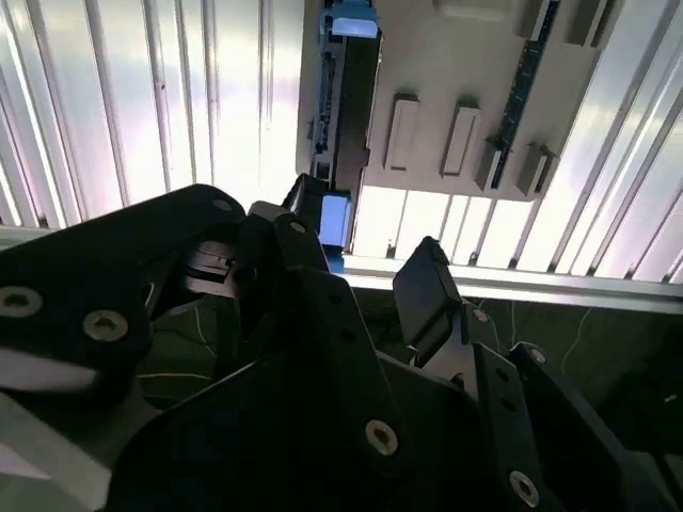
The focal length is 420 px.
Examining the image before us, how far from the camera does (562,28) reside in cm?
28.9

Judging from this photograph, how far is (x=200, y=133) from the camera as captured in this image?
33.7 centimetres

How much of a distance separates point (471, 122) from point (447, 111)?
19 mm

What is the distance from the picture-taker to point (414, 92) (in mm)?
311

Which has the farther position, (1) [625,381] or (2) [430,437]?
(1) [625,381]

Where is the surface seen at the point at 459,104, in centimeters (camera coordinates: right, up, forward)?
(9.0, 11.2, 31.6)

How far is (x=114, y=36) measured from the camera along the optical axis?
0.30 metres

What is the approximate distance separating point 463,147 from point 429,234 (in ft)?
0.29

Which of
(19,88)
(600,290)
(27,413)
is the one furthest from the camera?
(600,290)

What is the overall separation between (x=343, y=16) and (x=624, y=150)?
0.30 meters

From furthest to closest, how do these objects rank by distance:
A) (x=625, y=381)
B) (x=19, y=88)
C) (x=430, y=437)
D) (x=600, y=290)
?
(x=625, y=381), (x=600, y=290), (x=19, y=88), (x=430, y=437)

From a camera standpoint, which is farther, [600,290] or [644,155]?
[600,290]

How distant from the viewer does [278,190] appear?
1.194 ft

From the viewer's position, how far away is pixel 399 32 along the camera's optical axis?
0.950 feet

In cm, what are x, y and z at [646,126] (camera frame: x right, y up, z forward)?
(24.5, 10.1, 33.4)

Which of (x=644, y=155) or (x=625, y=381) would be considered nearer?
(x=644, y=155)

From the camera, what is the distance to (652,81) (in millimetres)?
315

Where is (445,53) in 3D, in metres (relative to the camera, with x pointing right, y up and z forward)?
(0.075, 0.141, 0.298)

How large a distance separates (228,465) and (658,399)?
2075 millimetres

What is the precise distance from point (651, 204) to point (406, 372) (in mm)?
390

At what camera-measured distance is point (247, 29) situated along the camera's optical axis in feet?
0.97

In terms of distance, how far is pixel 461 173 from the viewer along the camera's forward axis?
33.6 centimetres
